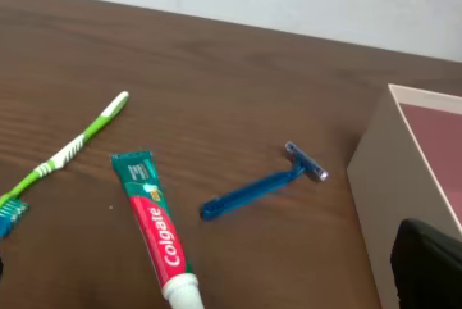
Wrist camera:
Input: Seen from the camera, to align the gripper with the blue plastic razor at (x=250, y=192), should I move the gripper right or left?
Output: right
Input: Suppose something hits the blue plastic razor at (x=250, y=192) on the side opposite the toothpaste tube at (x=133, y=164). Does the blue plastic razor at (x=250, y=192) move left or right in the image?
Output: left
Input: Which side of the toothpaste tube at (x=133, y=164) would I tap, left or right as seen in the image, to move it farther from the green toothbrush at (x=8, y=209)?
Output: left
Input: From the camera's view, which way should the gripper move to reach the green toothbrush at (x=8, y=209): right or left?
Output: left
